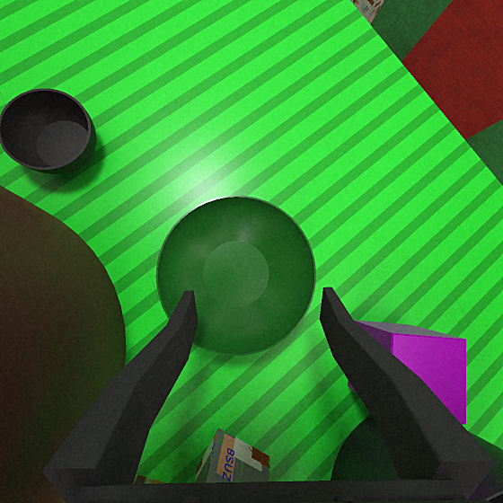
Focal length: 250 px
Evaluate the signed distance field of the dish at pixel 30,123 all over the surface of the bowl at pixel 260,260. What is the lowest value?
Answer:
7.5 centimeters
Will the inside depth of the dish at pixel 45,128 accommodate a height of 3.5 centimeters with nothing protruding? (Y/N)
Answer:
N
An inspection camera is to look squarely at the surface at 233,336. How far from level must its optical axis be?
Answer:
42 degrees
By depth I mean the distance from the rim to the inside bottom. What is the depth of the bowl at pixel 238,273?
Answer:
2.7 centimeters
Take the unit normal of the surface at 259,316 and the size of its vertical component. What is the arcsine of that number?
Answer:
50 degrees
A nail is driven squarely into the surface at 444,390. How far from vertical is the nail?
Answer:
0 degrees
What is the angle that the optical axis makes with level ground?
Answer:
81 degrees
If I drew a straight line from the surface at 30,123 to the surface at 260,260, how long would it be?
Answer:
18.2 centimeters
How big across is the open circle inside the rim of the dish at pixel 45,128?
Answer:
5.0 centimeters
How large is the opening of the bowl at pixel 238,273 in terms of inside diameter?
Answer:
9.6 centimeters
